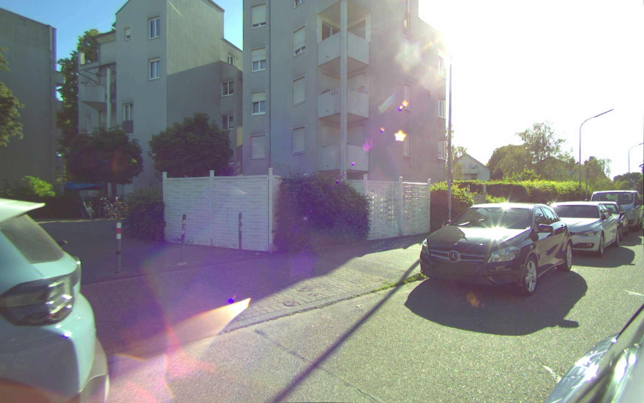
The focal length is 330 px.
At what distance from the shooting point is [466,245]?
5.34 m

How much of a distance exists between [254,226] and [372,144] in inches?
426

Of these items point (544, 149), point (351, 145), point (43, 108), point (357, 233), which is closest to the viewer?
point (357, 233)

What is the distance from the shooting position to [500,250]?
5.28 meters

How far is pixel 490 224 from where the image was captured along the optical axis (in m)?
6.07

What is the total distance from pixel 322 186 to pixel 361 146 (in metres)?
8.82

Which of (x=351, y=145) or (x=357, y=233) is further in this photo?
(x=351, y=145)

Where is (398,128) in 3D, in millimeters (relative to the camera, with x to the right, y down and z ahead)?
(4614, -3815, 19082)

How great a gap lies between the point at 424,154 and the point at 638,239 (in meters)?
11.1

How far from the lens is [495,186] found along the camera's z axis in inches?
799

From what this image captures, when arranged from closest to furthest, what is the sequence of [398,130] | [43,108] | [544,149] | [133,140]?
1. [398,130]
2. [133,140]
3. [43,108]
4. [544,149]

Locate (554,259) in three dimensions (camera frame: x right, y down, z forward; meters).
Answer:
(5.38, 1.35, 7.57)

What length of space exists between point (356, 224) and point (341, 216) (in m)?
0.61

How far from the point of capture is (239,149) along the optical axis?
1070 inches

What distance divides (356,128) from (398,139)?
2628 mm

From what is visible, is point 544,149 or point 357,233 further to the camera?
point 544,149

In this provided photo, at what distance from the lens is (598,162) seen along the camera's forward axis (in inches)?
1949

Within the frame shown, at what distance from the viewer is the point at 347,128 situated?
18890 mm

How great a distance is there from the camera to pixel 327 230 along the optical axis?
8.76m

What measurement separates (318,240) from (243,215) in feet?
6.96

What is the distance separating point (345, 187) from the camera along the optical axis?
934 cm

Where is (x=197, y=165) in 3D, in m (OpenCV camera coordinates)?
(-5.64, -1.46, 15.62)

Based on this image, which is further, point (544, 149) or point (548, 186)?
point (544, 149)
